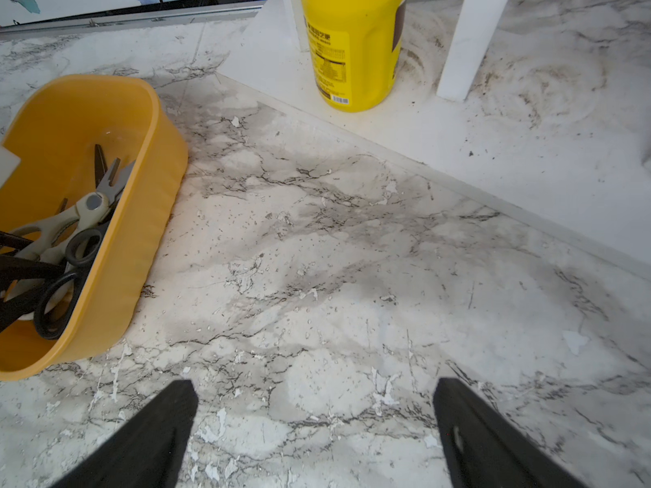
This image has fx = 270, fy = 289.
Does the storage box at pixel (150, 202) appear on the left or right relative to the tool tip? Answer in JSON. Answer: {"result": "left"}
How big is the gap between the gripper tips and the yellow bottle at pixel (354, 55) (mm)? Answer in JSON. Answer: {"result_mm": 204}
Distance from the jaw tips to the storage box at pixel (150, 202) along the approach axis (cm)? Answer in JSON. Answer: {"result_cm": 16.4}
